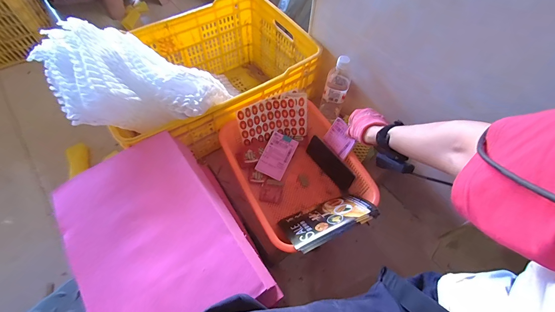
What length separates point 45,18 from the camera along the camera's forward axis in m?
1.185

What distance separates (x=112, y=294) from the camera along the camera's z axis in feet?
1.478

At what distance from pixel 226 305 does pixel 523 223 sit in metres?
0.345

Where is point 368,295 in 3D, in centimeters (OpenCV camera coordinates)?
(13.7, 21.0, 42.2)

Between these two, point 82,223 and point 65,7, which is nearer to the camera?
point 82,223

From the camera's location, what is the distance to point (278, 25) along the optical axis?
2.950 ft

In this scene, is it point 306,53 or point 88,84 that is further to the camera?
point 306,53

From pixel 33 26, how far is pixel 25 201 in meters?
0.688

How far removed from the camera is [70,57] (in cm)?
58.4

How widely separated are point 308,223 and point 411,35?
447 mm

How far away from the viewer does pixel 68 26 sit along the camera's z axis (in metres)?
0.658

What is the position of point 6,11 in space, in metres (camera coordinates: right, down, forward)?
(-0.955, -0.512, 0.993)

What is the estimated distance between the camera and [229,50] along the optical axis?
3.420 ft

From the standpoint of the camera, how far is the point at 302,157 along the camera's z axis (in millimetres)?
794

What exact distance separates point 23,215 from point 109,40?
22.10 inches

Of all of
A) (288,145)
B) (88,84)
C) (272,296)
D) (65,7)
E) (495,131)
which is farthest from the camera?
(65,7)

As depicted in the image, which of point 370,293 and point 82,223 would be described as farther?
point 82,223

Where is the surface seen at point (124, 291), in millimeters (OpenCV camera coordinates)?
(-246, 218, 455)

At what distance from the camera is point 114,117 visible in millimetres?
601

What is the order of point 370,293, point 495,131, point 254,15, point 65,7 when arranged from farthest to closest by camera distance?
point 65,7, point 254,15, point 370,293, point 495,131

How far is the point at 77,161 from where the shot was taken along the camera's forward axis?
34.63 inches

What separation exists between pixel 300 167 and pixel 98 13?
1.264m

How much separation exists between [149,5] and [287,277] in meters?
1.334
